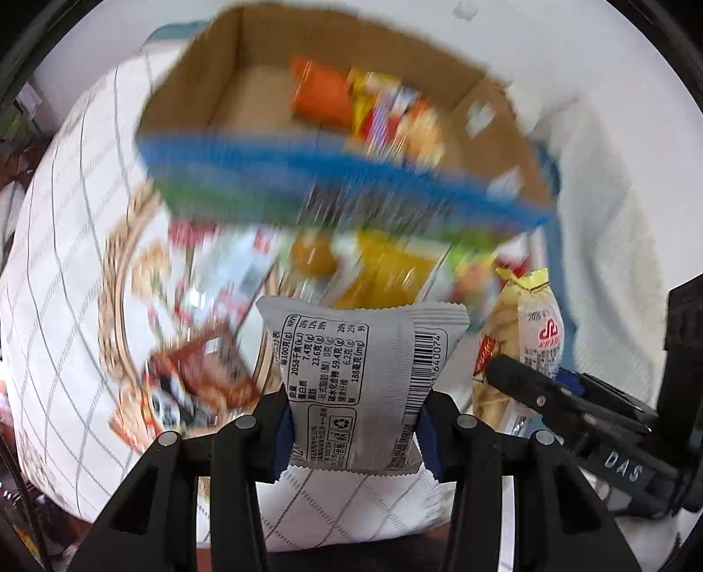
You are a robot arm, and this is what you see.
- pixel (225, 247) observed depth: 22 cm
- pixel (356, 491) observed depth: 23 cm
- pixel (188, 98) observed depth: 19 cm
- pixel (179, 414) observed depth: 19 cm
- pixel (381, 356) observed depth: 9 cm
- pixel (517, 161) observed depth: 21 cm
